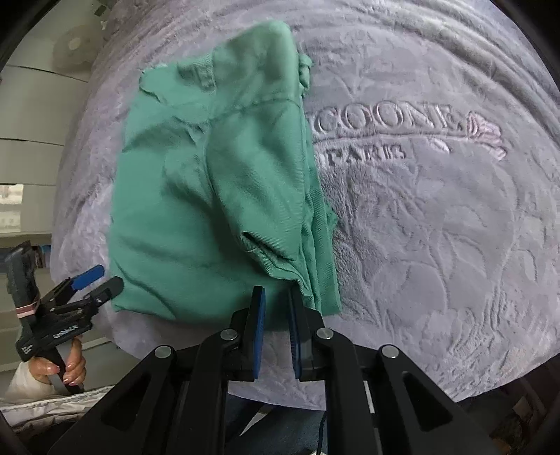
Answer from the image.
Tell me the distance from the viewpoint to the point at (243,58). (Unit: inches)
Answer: 5.8 inches
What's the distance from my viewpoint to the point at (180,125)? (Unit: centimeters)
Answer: 17.0 centimeters
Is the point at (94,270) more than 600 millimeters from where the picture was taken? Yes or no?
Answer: no
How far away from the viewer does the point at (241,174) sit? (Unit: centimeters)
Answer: 12.3 centimeters
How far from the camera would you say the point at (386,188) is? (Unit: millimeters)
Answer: 128 millimeters
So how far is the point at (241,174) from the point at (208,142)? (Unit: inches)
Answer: 2.4 inches
